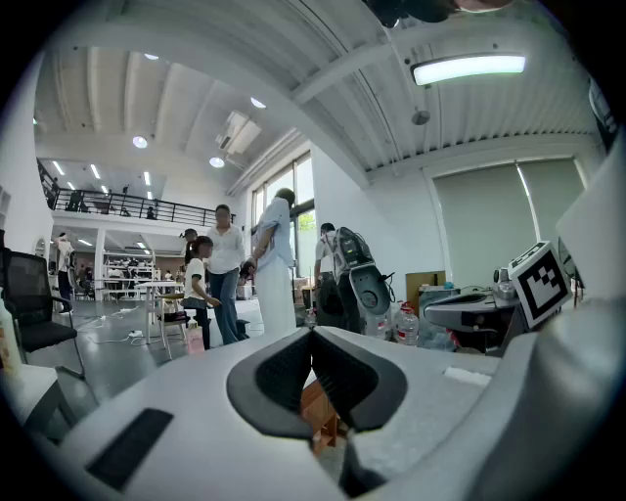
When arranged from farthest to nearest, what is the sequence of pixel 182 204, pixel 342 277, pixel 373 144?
pixel 182 204, pixel 373 144, pixel 342 277

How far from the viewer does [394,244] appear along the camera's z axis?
2200 mm

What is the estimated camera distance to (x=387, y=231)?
2267 millimetres

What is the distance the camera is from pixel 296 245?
3.889 m

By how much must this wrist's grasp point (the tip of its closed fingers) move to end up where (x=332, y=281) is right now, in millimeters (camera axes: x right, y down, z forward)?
(258, 360, 1953)

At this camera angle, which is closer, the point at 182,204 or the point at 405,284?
the point at 405,284

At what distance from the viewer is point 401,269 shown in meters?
2.128

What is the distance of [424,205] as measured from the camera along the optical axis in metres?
1.918

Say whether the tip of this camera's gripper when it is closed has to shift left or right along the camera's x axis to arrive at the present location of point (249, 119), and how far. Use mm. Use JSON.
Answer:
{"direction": "left", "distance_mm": 1701}

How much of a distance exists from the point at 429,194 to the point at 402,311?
1.796 metres

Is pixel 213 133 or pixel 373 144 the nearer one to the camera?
pixel 373 144

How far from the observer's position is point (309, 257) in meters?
3.616

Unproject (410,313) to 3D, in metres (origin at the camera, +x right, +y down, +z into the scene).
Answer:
(1.180, 0.749, 1.543)

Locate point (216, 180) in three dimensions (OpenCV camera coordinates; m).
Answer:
(-3.724, -2.771, 4.819)

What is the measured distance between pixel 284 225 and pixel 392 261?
189.0cm

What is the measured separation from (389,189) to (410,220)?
2.085 feet

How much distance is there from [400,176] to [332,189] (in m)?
1.334

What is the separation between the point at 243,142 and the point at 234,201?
2.451m

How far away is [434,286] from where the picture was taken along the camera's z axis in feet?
5.657

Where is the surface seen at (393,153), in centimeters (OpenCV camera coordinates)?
(125.5, -154.8, 189.9)

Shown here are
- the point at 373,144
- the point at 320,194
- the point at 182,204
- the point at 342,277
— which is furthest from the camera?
the point at 182,204

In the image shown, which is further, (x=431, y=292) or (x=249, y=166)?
(x=249, y=166)

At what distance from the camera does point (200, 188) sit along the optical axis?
173.02 inches

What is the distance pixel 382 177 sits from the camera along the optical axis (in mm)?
2289

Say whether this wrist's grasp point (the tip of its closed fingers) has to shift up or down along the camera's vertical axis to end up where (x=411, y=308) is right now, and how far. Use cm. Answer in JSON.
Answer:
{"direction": "down", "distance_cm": 64.7}

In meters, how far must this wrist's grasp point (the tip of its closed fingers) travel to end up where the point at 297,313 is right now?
2.444

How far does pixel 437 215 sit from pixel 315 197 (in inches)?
92.85
